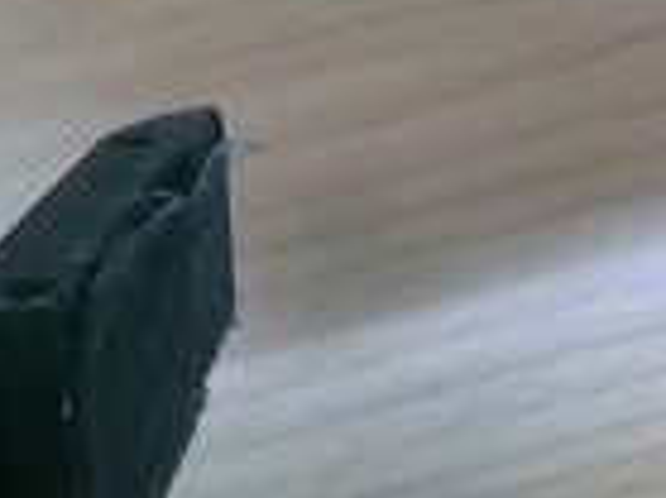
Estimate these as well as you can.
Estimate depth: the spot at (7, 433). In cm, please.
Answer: The spot at (7, 433) sits about 7.0 cm away.
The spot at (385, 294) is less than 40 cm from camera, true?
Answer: Yes.
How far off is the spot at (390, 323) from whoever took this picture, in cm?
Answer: Roughly 15.1 cm from the viewpoint.
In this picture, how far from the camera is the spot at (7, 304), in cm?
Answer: Maybe 6.8 cm.
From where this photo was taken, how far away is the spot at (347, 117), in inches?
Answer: I'd estimate 6.5 in.
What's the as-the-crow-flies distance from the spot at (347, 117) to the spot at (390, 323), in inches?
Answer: Just about 1.4 in.
